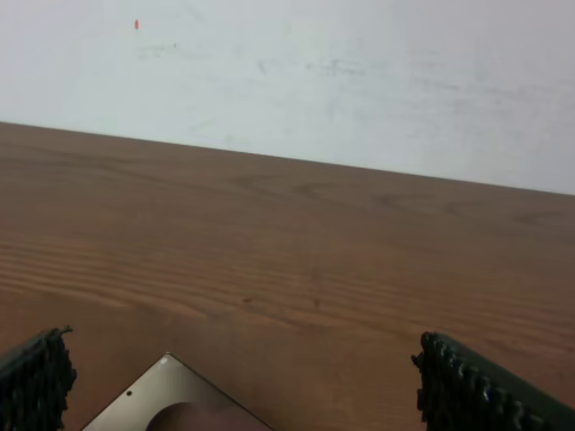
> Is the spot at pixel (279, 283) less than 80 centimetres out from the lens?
yes
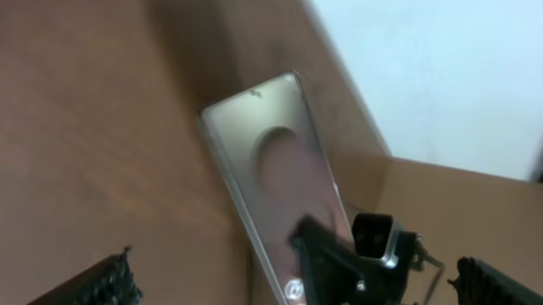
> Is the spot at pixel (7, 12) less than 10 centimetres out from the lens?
no
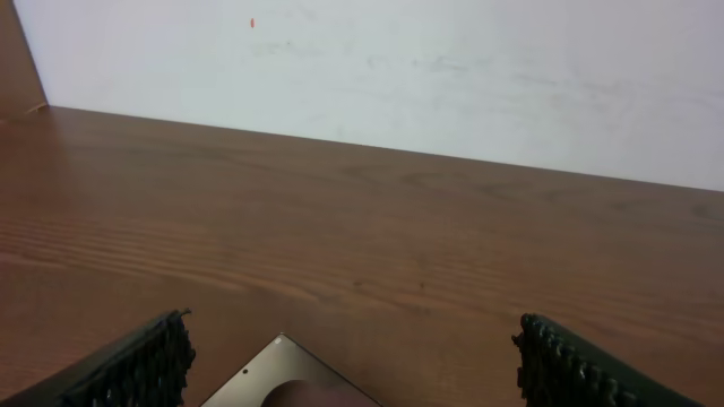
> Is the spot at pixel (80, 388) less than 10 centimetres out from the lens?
yes
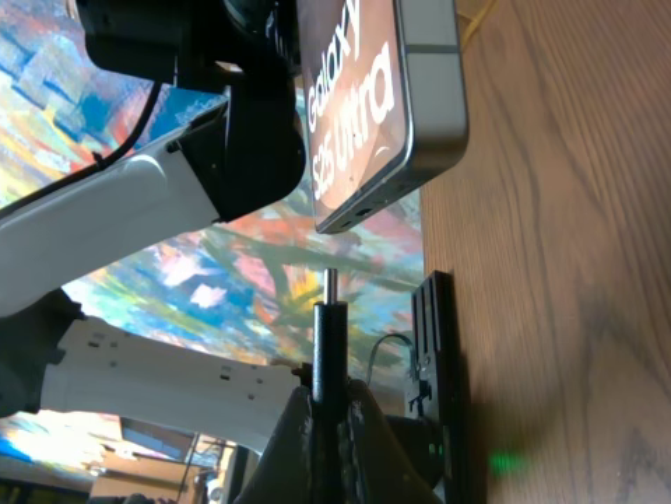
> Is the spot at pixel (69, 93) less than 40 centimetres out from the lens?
no
